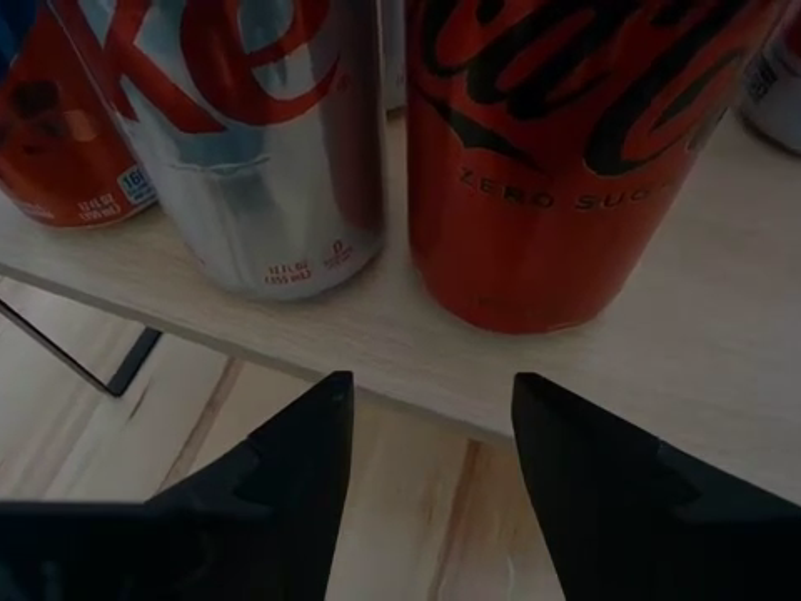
In a horizontally flipped copy of this image, which side of the Diet Coke can near (x=237, y=80) would the Coke Zero Sugar can near (x=571, y=90) be on, right or left?
Answer:
left
Seen from behind a backlit sign showing this photo, does the Coke Zero Sugar can near (x=571, y=90) appear to the left or right of the Diet Coke can near (x=237, y=80)?
Answer:
left
